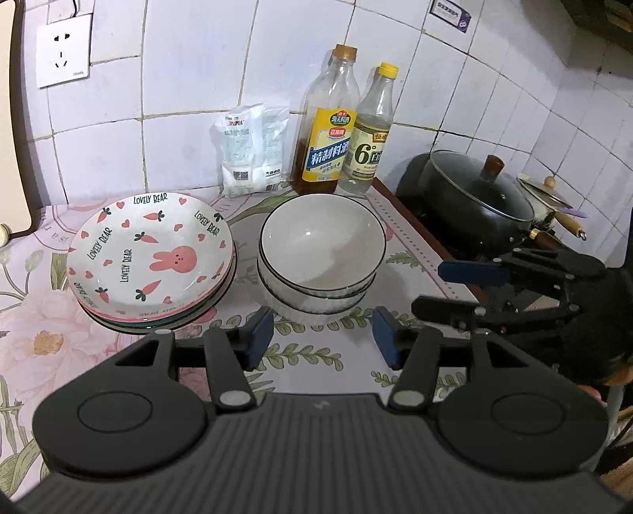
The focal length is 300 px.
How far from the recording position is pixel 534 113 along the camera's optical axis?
731 millimetres

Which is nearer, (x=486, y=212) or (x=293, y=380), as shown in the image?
(x=293, y=380)

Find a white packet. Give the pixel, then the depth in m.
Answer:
(253, 150), 0.424 m

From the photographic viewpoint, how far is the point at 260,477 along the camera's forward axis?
0.124 feet

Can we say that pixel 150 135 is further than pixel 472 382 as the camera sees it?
Yes

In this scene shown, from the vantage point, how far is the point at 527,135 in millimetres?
797

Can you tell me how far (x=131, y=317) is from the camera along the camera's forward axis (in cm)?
22.0

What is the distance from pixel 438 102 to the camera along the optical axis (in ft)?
1.83

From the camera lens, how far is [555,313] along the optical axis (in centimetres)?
12.4

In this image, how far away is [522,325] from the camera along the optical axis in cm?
12.5

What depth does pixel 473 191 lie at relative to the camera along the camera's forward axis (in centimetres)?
45.8

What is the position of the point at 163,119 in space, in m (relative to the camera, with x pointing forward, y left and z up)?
(0.363, 0.228, 0.184)

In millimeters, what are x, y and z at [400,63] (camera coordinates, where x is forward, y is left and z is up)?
(455, -149, 335)

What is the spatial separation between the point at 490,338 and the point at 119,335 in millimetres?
318

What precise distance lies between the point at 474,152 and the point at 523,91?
0.892 feet

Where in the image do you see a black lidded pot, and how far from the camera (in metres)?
(475,198), 0.444 metres

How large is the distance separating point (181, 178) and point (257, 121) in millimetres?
158

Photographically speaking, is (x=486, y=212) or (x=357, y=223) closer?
(x=357, y=223)

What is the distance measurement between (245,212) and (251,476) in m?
0.42
